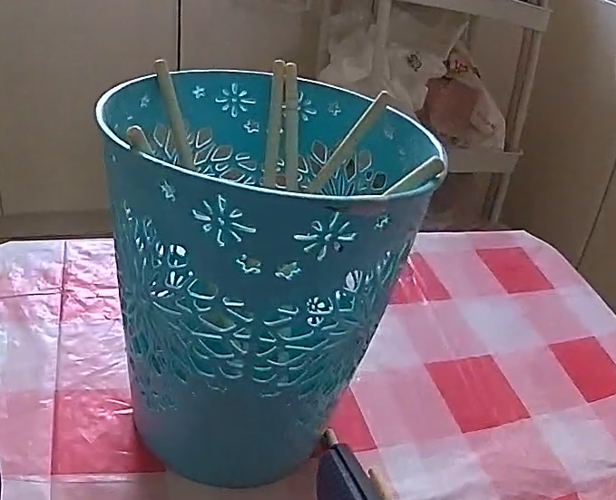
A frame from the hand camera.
- If you measured from the camera, would the red-checked tablecloth located at (522,391) or the teal perforated basket located at (264,300) be closer?
- The teal perforated basket
- Please tell me the depth of pixel (96,308) as seen from the camera. A rough figure will do.
- 326 mm
- Of pixel (612,488) and pixel (513,150), which is a longer way from the camera?
- Pixel (513,150)
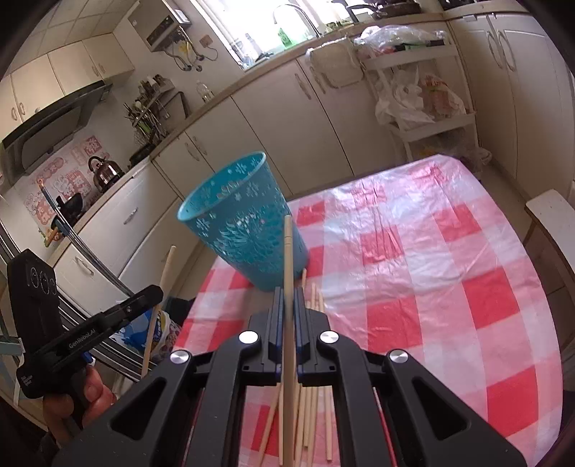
- If you measured from the camera, would pixel (448,384) or the red-checked tablecloth located at (431,273) be closer?
- Pixel (448,384)
- Please tell me the depth of pixel (235,298) as seen from the camera. A rough figure will do.
- 332 mm
- Of pixel (281,51) and pixel (188,335), which is a longer way from the camera?
- Pixel (281,51)
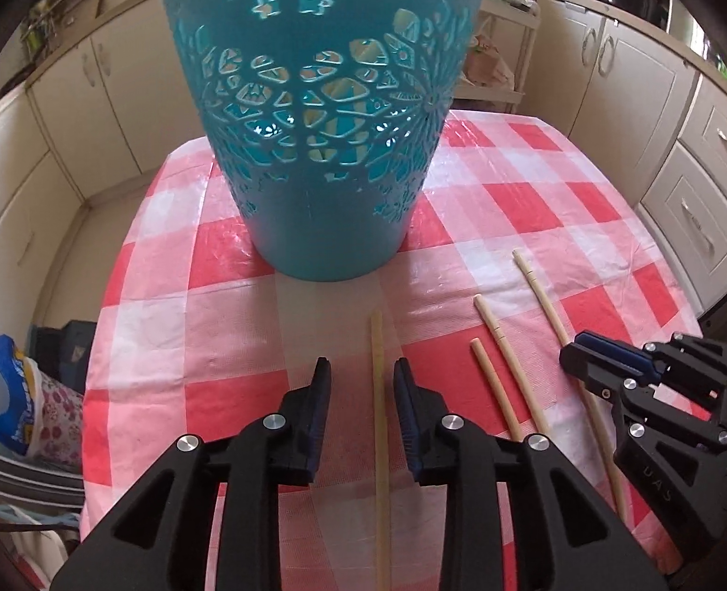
- If you measured from the camera, would pixel (424,245) or the teal cut-out basket located at (321,128) be closer?
- The teal cut-out basket located at (321,128)
- Please tell me the depth of the red-and-white checked table located at (502,213) as seen from the camera. A rough figure will do.
- 191 mm
- Of pixel (580,444) and pixel (441,68), which is a longer way from the camera?
- Pixel (580,444)
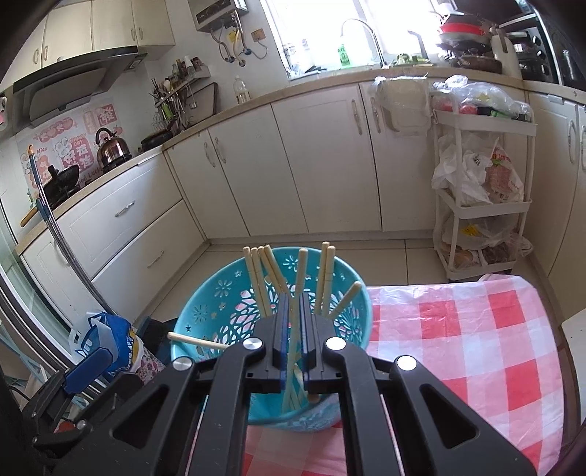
- If you measured from the camera, would pixel (235,379) or pixel (433,258) be closer?
- Pixel (235,379)
- Please tell me the depth of the holder located at (205,311) as seen from the camera. A rough figure will do.
- 160 mm
- Of pixel (156,282) and pixel (289,101), which is a longer way from the camera?
- Pixel (156,282)
